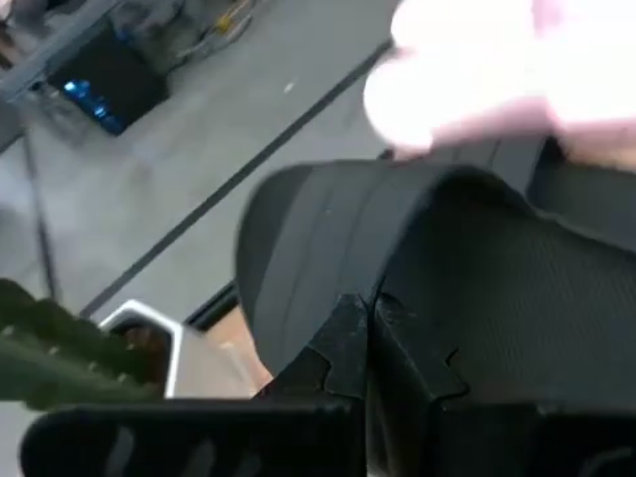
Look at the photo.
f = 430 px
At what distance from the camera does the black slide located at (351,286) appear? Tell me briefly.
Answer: The distance between the lens and the black slide located at (351,286) is 10.6 cm.
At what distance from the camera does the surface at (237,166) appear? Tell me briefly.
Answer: The distance between the lens and the surface at (237,166) is 201.7 cm.
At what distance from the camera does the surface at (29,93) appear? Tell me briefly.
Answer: The distance between the lens and the surface at (29,93) is 249.5 cm.
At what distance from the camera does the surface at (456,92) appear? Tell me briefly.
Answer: The distance between the lens and the surface at (456,92) is 27.3 cm.
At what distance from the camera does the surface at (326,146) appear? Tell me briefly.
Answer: The distance between the lens and the surface at (326,146) is 184.3 cm.
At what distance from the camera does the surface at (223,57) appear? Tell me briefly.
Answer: The distance between the lens and the surface at (223,57) is 257.0 cm.
